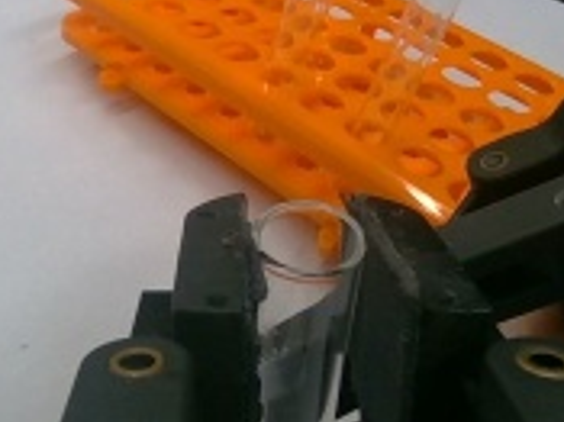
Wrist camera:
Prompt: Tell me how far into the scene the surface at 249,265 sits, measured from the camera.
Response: 0.091 metres

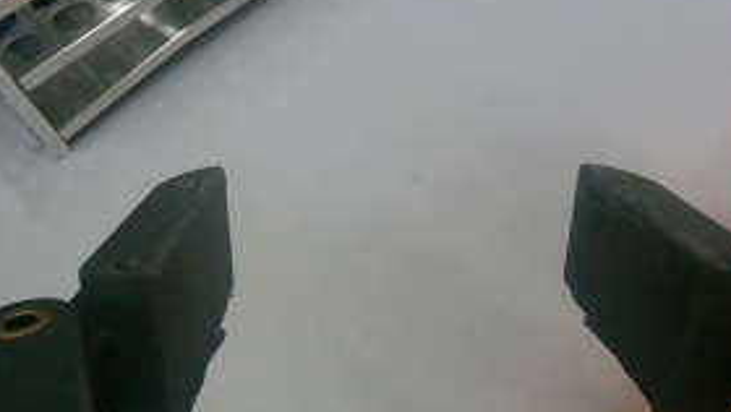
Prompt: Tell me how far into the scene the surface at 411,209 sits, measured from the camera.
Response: 0.221 metres

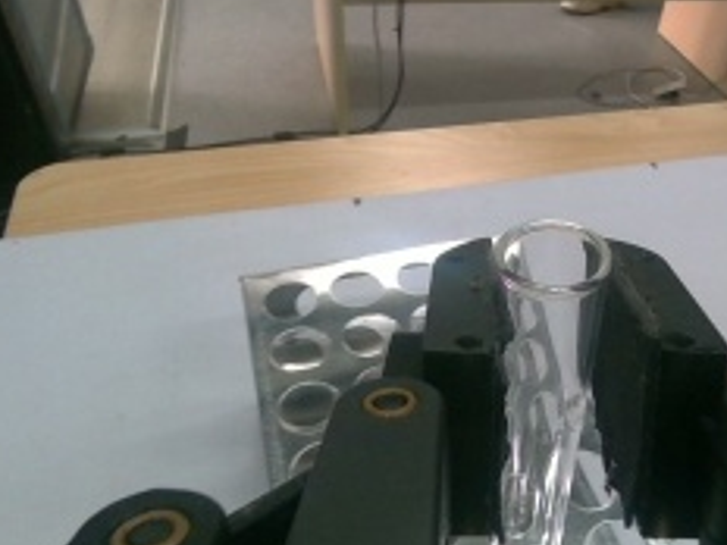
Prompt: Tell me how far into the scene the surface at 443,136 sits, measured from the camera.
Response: 0.492 metres

